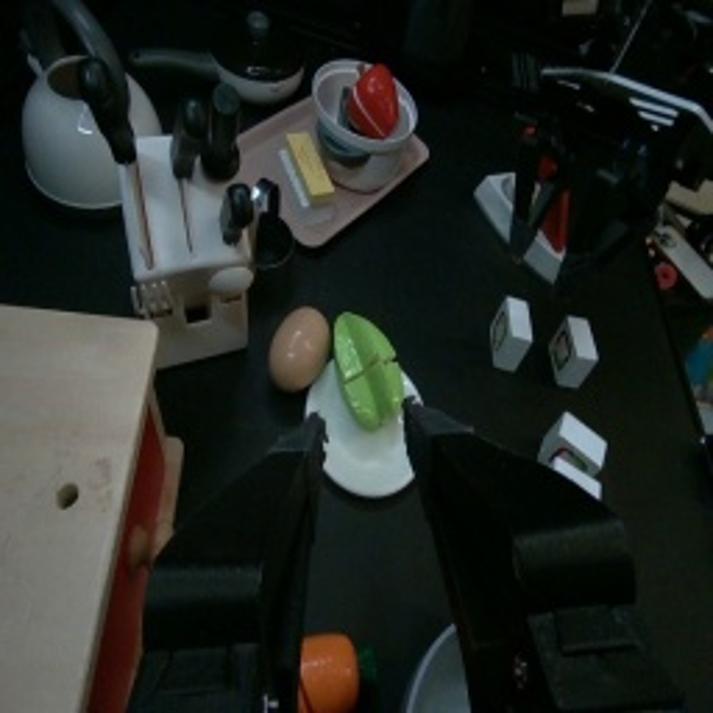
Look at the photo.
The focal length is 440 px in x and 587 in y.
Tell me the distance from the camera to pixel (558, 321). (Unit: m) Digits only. 0.455
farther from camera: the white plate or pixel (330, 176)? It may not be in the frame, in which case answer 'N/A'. pixel (330, 176)
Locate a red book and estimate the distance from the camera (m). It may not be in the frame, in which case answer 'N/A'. N/A
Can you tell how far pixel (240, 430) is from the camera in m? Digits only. 0.331
